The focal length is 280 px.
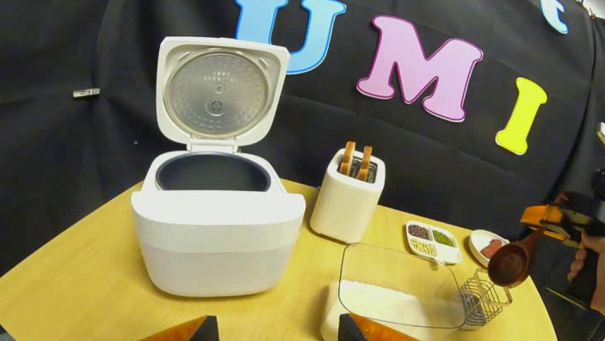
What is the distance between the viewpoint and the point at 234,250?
30.8cm

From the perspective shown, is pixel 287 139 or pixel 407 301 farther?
pixel 287 139

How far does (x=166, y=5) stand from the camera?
0.65 meters

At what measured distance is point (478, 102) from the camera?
69.1 centimetres

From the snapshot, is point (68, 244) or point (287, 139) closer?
point (68, 244)

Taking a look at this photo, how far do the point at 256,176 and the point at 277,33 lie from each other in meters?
0.52

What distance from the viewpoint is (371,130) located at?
78.7cm

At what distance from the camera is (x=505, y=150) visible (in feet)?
2.39

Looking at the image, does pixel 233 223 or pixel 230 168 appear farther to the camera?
pixel 230 168

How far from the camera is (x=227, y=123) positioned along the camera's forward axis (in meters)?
0.53

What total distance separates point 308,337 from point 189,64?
0.55m

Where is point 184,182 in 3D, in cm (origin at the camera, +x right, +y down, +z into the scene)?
(-21.5, 2.3, 47.0)

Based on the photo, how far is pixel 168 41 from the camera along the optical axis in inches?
15.12

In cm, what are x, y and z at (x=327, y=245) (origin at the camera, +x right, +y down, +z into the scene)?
(5.5, 18.1, 56.6)

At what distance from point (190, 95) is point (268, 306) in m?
0.45

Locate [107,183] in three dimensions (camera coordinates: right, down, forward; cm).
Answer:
(-72.9, 3.9, 84.4)

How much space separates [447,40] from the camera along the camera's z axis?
0.64 metres

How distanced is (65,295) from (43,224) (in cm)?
61.5

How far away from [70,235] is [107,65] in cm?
67.4

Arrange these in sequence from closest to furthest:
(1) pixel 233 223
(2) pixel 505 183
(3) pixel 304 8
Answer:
1. (1) pixel 233 223
2. (3) pixel 304 8
3. (2) pixel 505 183

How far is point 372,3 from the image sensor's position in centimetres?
64.4

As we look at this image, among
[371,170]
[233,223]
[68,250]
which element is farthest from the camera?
[371,170]

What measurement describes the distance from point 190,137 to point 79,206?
0.68 metres
